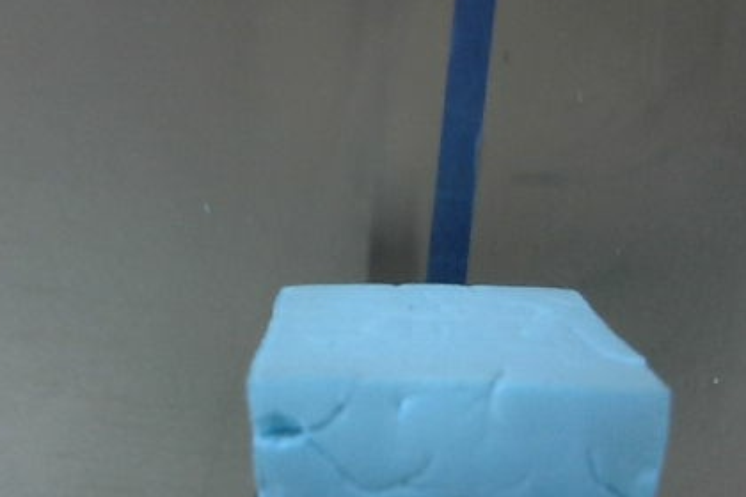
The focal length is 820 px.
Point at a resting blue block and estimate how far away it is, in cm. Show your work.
Pixel: (459, 439)
Endpoints: (256, 469), (659, 469)
Size in pixels = 659 - 256 = 403 px
Physical size ≈ 5.7 cm
Depth = focal length * physical size / size in pixels = 820 * 5.7 / 403 = 11.6 cm
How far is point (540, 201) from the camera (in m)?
0.219
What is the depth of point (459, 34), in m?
0.214
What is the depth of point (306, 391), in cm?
11.5
